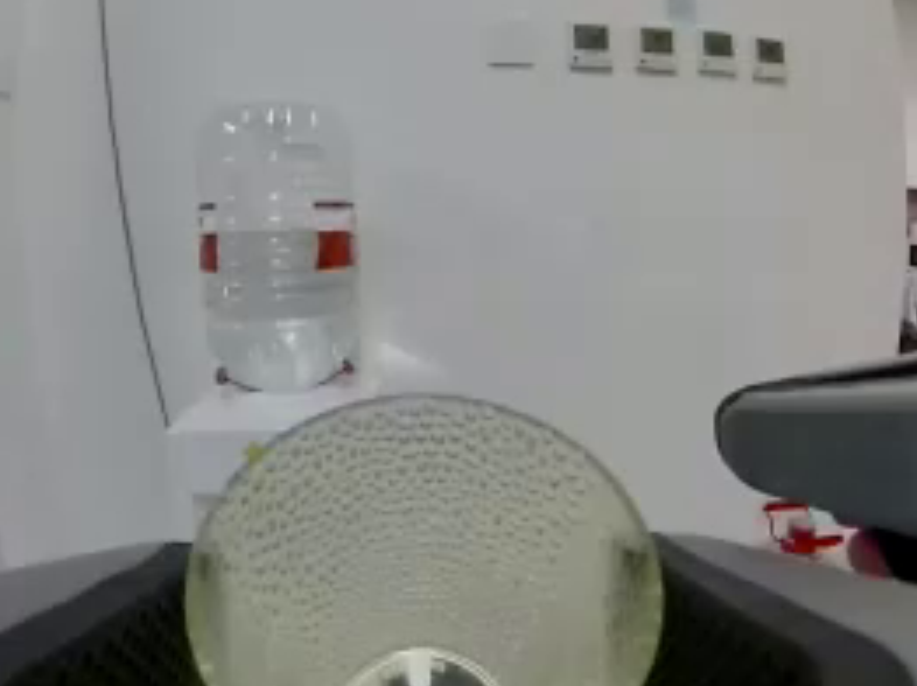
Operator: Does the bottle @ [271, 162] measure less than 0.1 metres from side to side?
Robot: No.
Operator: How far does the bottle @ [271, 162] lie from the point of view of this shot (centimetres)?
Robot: 75.6 centimetres.
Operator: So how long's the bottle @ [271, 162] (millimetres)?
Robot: 444 millimetres.
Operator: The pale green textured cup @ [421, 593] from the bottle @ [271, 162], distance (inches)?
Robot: 28.6 inches.
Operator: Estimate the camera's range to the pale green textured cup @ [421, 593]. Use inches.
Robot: 4.1 inches.
